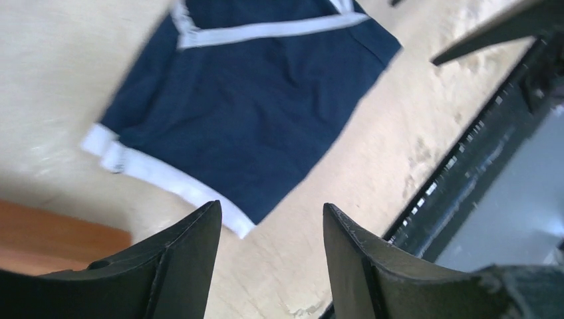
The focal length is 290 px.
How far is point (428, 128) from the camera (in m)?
0.340
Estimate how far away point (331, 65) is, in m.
0.231
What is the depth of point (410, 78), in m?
0.303
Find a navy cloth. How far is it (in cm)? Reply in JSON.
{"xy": [235, 109], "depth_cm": 20.3}
